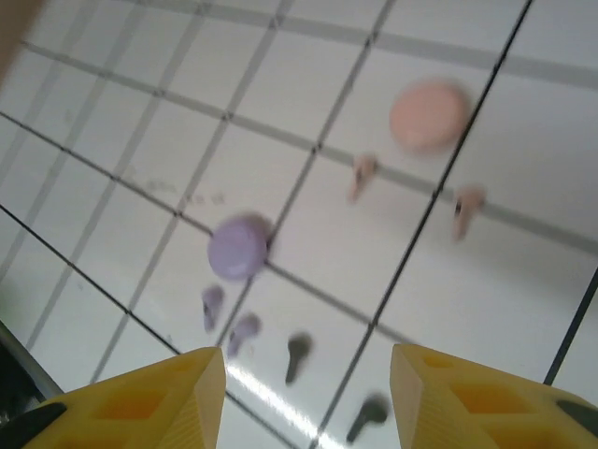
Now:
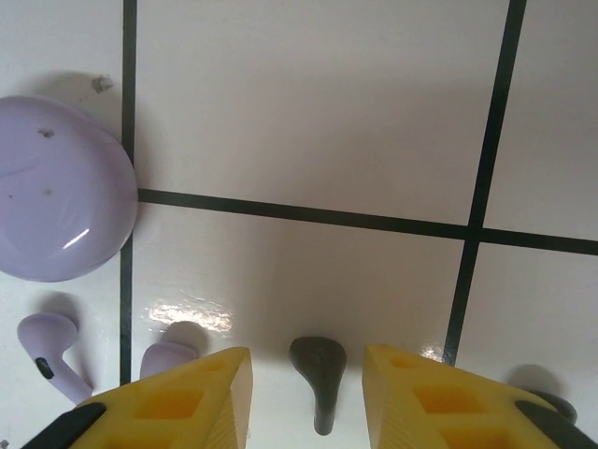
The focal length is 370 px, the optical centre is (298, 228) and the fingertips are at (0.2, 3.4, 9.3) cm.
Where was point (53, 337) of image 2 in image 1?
[212, 300]
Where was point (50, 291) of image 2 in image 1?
[218, 283]
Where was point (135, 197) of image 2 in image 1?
[262, 262]
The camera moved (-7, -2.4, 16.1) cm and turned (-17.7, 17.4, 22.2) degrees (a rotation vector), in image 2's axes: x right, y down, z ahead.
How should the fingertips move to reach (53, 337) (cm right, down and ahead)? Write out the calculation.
Same point in image 1: (212, 300)
Lens distortion: small
With the camera's turn undone = (212, 300) rotated by (17.7, -17.4, -22.2) degrees = (103, 241)
Parallax in y = 241 - 337 = -96 px
Pixels from centre = 241 - 228 = 13 px
Depth = (focal length · move down - pixels from centre · move ahead) / parallax = (370 · (-2.4) - 13 · 16.1) / (-96) = (-888 - 209.3) / (-96) = -1097.3 / (-96) = 11.4 cm
Right of the camera = (x - centre x) · depth / focal length = (53 - 298) · 11.4 / 370 = -7.5 cm
Down from the camera = (y - centre y) · depth / focal length = (337 - 228) · 11.4 / 370 = 3.4 cm
From the fingertips = (right, down, depth) - fingertips = (-7.5, 3.4, 11.4) - (0.2, 3.4, 9.3) = (-7.7, 0.0, 2.1) cm
Between the fingers? no
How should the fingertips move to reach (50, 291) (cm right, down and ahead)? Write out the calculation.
Same point in image 1: (218, 283)
Lens distortion: small
With the camera's turn undone = (218, 283) rotated by (17.7, -17.4, -22.2) degrees = (100, 222)
Parallax in y = 222 - 291 = -69 px
Pixels from centre = 222 - 228 = -6 px
Depth = (focal length · move down - pixels from centre · move ahead) / parallax = (370 · (-2.4) - (-6) · 16.1) / (-69) = (-888 - (-96.6)) / (-69) = -791.4 / (-69) = 11.5 cm
Right of the camera = (x - centre x) · depth / focal length = (50 - 298) · 11.5 / 370 = -7.7 cm
Down from the camera = (y - centre y) · depth / focal length = (291 - 228) · 11.5 / 370 = 2.0 cm
From the fingertips = (right, down, depth) - fingertips = (-7.7, 2.0, 11.5) - (0.2, 3.4, 9.3) = (-7.9, -1.4, 2.2) cm
Between the fingers? no
